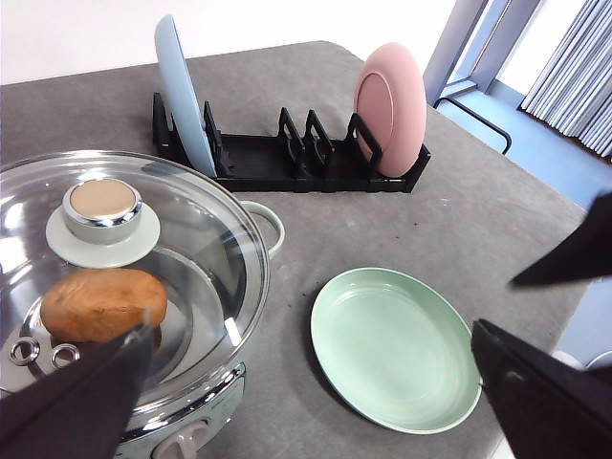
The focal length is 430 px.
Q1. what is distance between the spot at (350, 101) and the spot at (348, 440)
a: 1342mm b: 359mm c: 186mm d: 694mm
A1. d: 694mm

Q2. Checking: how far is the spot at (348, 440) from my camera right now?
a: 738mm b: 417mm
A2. b: 417mm

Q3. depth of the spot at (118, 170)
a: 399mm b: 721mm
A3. a: 399mm

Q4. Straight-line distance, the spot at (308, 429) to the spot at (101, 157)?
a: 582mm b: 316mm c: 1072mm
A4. b: 316mm

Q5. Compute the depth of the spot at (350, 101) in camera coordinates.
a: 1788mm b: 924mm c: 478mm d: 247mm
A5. b: 924mm

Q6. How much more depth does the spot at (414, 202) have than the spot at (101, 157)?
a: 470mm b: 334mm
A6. b: 334mm

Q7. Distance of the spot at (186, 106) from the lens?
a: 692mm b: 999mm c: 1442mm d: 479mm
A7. d: 479mm

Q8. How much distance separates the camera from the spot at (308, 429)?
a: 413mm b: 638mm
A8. a: 413mm

